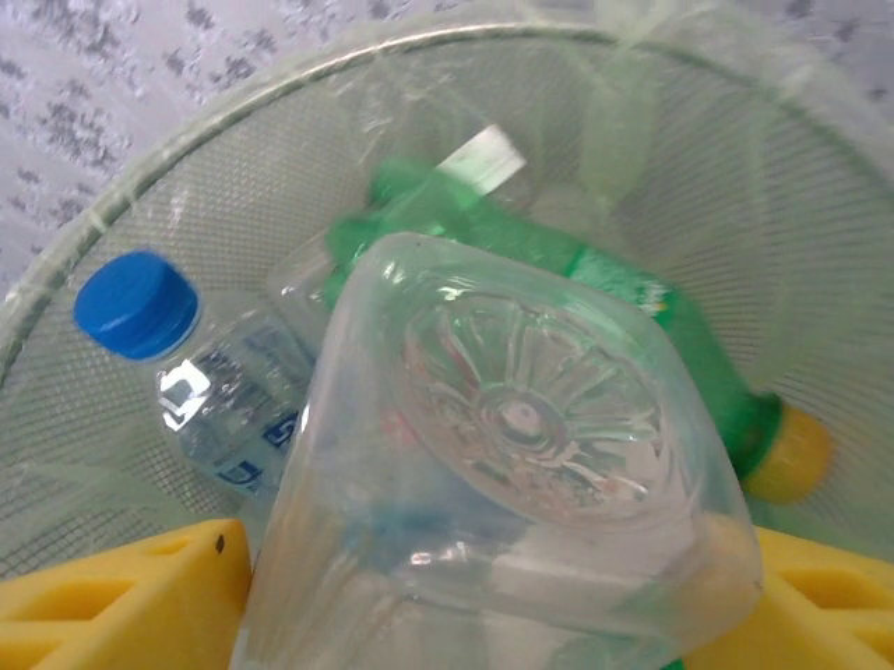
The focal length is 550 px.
> Which edge of the photo, right or left, is the blue-capped bottle near (228, 369) farther from?
Options: left | right
right
> Suppose the gripper grabbed at its current spot and missed the blue-capped bottle near (228, 369); from the camera's view, was the miss to the right or left of the blue-capped bottle near (228, 369)?
Options: right | left
right
